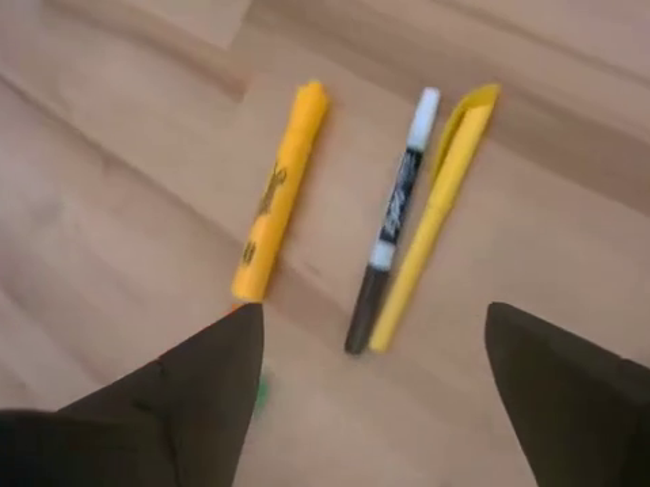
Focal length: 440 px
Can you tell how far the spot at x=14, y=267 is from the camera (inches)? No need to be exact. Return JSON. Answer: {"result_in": 13}
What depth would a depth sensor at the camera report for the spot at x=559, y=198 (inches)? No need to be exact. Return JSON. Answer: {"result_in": 8}
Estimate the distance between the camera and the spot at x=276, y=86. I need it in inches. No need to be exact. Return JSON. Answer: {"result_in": 10}
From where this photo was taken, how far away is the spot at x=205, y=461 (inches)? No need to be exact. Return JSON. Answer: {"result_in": 3}
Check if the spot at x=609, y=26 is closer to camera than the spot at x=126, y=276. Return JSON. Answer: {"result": true}
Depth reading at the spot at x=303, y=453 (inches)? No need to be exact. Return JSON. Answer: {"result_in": 9}
